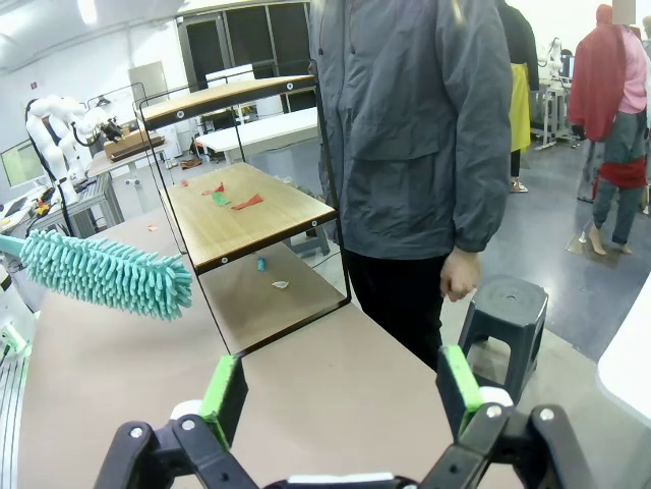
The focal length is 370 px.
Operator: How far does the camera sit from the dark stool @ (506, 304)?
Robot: 1.098 m
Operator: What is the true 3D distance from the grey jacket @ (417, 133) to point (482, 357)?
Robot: 1.085 m
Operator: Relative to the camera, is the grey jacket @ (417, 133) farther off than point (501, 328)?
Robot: no
